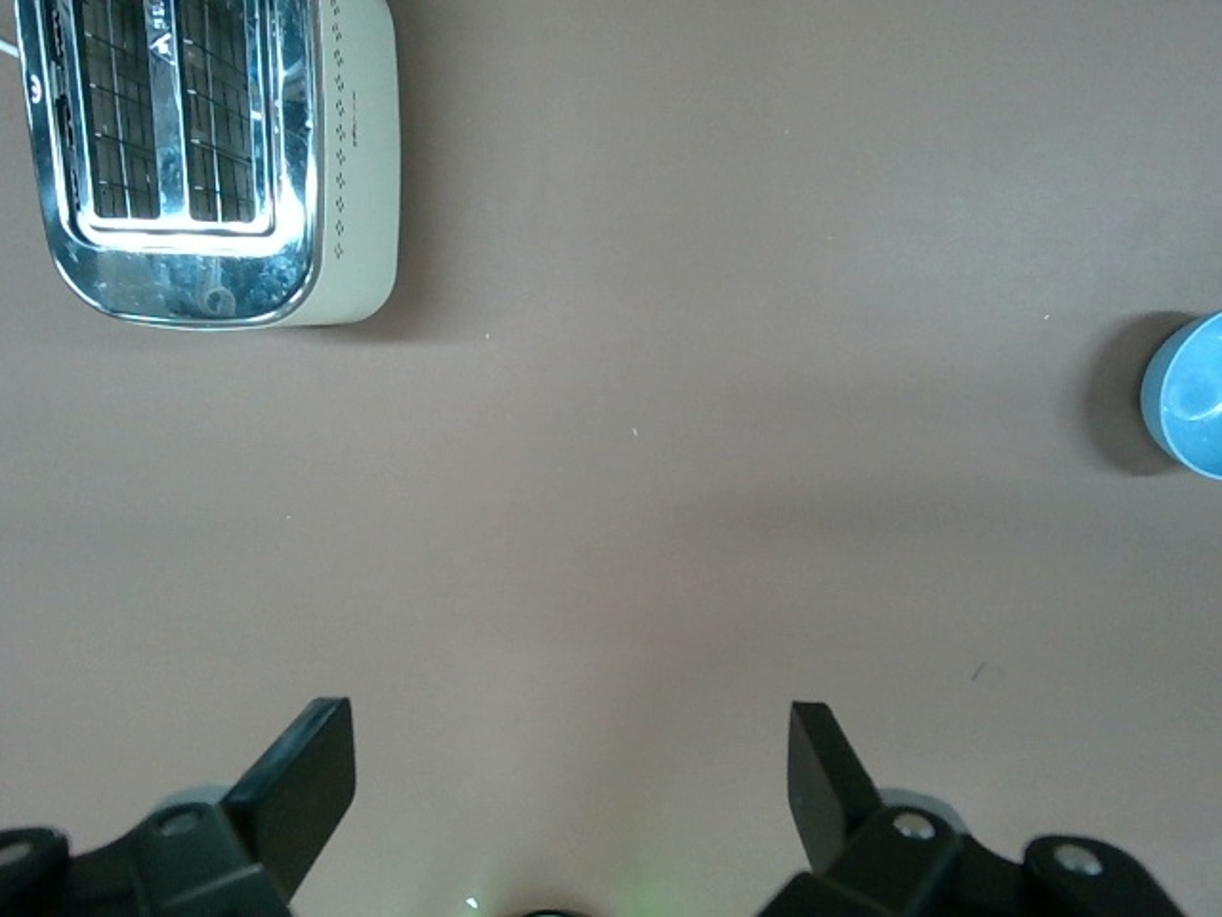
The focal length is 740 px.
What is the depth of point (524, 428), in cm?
60.3
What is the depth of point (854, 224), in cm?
57.2
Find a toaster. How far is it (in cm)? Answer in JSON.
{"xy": [214, 138], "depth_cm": 41.0}
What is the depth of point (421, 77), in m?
0.548
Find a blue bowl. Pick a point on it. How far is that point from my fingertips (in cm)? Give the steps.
Where the fingertips would meet: pixel (570, 746), depth: about 16.4 cm
Blue bowl: pixel (1180, 386), depth: about 57.5 cm
Forward = object depth - fingertip depth = 57.5 - 16.4 = 41.1 cm
Right of the fingertips: about 45.2 cm
Down from the fingertips: about -12.5 cm
Distance = sqrt(forward^2 + right^2 + down^2) = sqrt(41.1^2 + 45.2^2 + (-12.5)^2) = 62.4 cm
